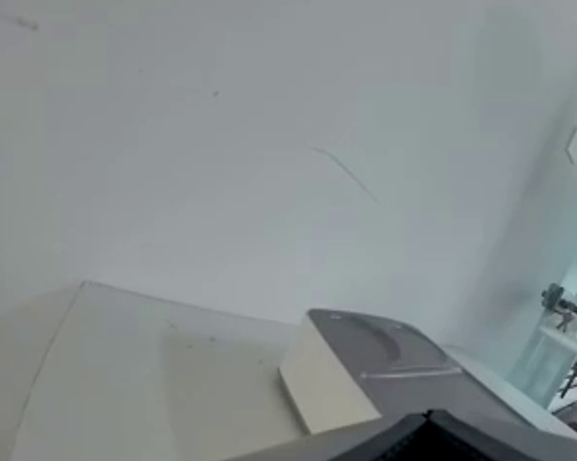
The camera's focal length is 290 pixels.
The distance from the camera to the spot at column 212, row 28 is 34.5cm.
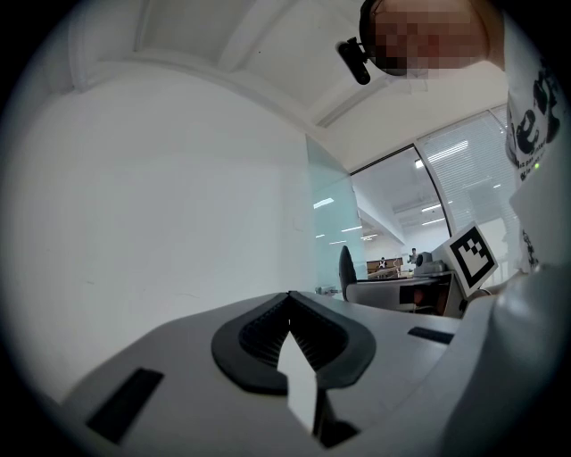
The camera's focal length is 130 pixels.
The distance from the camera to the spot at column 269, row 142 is 93.3cm.
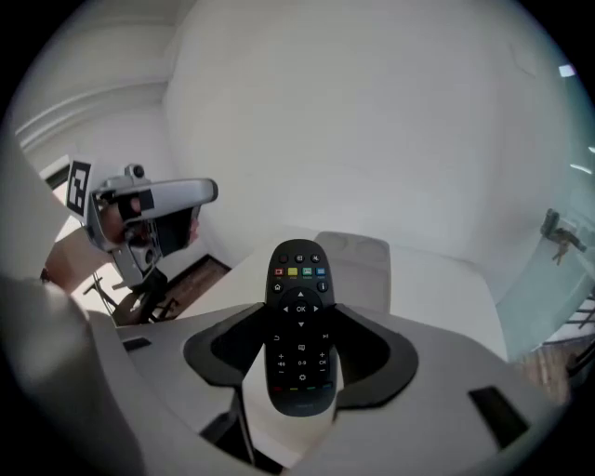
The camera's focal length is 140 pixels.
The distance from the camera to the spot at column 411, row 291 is 28.9cm.
